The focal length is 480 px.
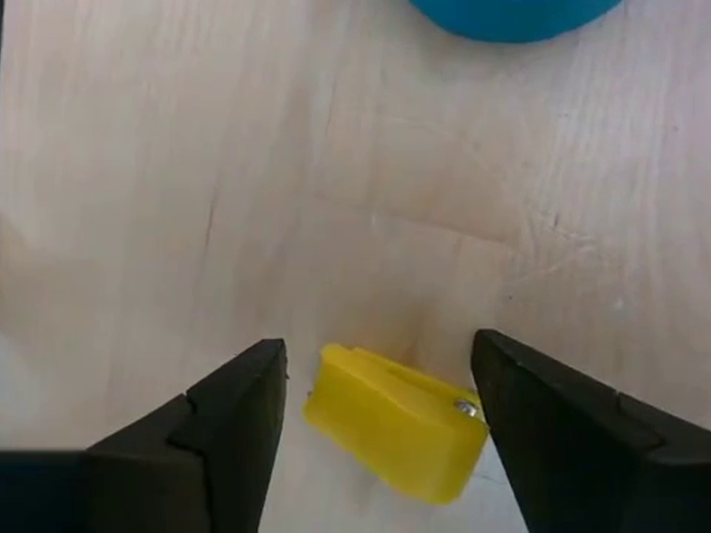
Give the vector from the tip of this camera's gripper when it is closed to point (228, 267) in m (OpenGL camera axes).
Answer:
(-0.036, 0.019, -0.004)

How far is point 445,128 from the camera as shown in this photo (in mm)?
100

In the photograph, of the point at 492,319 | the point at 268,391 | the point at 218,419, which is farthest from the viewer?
the point at 492,319

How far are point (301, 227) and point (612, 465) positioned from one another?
0.074m

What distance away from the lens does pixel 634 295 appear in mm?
100

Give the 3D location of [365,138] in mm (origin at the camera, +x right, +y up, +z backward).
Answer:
(2, 27, -103)

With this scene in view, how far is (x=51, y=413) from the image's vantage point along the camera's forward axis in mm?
131

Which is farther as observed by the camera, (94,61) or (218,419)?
(94,61)

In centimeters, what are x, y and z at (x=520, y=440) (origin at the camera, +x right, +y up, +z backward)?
(2.9, -3.1, -8.5)

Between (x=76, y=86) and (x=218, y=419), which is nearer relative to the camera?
(x=218, y=419)

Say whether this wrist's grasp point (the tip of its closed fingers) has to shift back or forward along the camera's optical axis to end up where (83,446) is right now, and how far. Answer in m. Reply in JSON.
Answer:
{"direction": "forward", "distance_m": 0.022}

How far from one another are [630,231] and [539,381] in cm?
4.1

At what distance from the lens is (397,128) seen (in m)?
0.101

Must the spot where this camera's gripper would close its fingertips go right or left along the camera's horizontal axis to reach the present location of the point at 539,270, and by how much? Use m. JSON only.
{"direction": "right", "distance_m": 0.033}

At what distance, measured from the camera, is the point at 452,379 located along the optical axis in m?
0.107

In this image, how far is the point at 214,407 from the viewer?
0.067 metres

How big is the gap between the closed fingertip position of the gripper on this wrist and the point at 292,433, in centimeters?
3.1

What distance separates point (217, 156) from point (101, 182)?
32 millimetres

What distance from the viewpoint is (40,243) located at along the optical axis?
121mm

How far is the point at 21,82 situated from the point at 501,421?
0.135 m

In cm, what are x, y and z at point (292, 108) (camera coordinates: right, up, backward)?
(-1.4, 3.5, -10.4)

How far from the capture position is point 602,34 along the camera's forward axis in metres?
0.092

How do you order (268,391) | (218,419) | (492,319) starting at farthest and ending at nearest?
(492,319) > (268,391) > (218,419)

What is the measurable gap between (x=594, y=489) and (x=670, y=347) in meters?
0.050

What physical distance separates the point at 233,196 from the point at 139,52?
39 millimetres

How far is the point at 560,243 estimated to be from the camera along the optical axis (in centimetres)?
10.1
